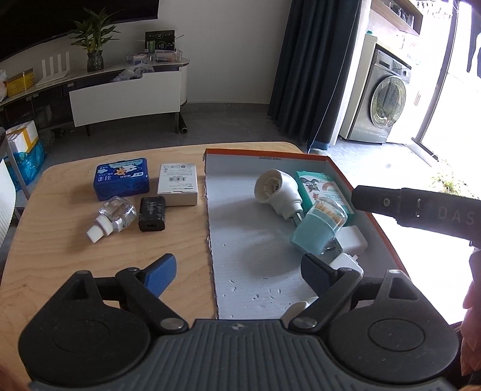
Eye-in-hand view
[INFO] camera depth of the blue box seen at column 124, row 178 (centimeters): 29.3
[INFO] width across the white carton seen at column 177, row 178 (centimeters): 5.5
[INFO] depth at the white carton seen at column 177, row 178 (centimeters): 31.6
